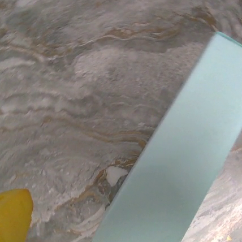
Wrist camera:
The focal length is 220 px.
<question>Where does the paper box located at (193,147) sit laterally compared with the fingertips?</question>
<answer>right by 32 millimetres</answer>
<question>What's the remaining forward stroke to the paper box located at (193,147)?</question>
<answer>approx. 40 millimetres</answer>
